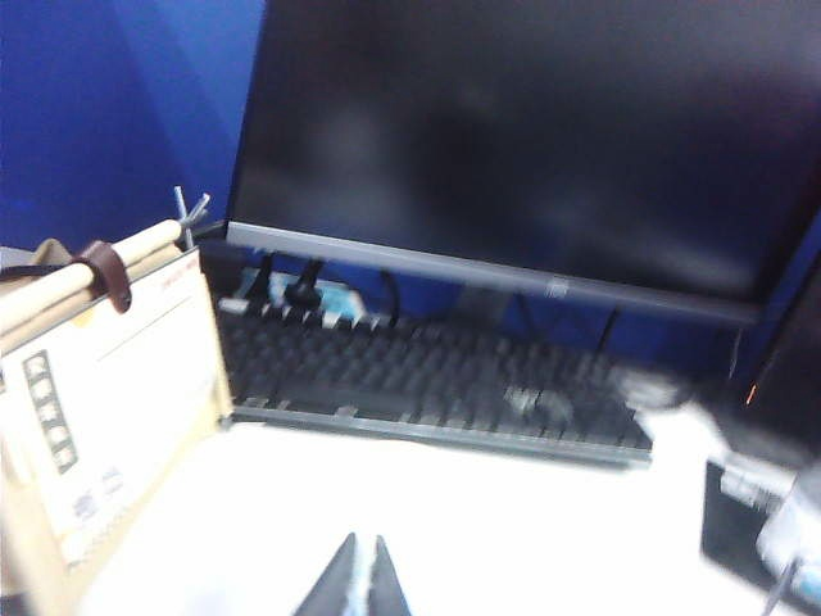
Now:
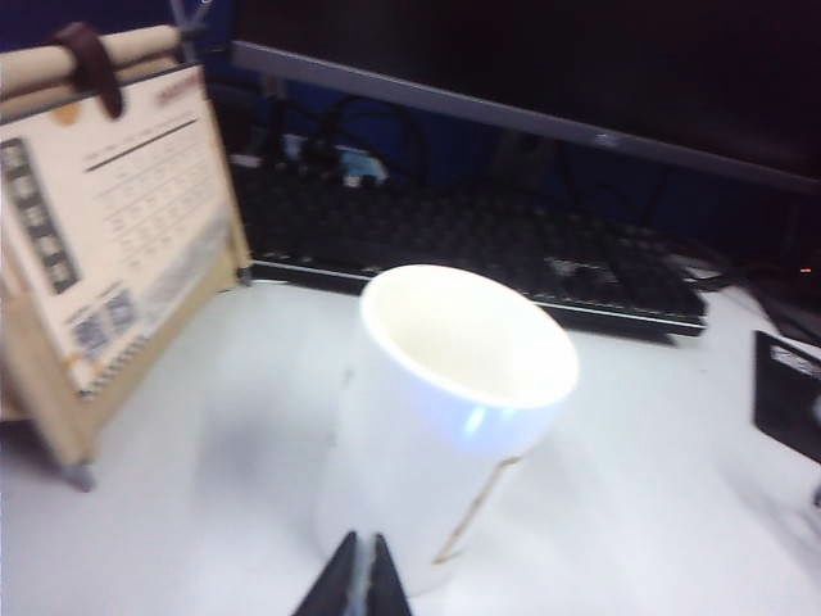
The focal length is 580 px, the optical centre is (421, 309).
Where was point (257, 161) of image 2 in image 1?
[244, 305]
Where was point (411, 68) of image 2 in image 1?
[383, 237]
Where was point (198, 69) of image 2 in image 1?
[196, 254]
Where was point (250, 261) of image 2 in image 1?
[231, 408]
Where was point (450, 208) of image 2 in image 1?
[419, 346]
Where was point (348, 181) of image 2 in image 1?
[326, 322]
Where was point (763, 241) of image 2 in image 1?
[714, 365]
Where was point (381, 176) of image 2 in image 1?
[357, 315]
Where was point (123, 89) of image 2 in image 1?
[133, 285]
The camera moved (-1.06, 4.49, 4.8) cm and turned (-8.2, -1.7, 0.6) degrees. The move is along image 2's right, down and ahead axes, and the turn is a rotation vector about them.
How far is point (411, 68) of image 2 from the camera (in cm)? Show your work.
In image 1: (383, 237)
Lens distortion: small
With the camera's turn undone = (383, 237) rotated by (8.2, 1.7, -0.6) degrees = (398, 151)
Parallax in y = 151 - 68 = 83 px
Pixels from centre = 151 - 309 = -158 px
Depth = (focal length · move down - pixels from centre · move ahead) / parallax = (580 · 4.49 - (-158) · 4.8) / 83 = (2604.2 - (-758.4)) / 83 = 3362.6 / 83 = 40.5 cm
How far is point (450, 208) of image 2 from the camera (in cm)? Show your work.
In image 1: (419, 346)
Lens distortion: small
With the camera's turn undone = (419, 346) rotated by (8.2, 1.7, -0.6) degrees = (436, 263)
Parallax in y = 263 - 208 = 55 px
Pixels from centre = 263 - 309 = -46 px
Depth = (focal length · move down - pixels from centre · move ahead) / parallax = (580 · 4.49 - (-46) · 4.8) / 55 = (2604.2 - (-220.8)) / 55 = 2825 / 55 = 51.4 cm
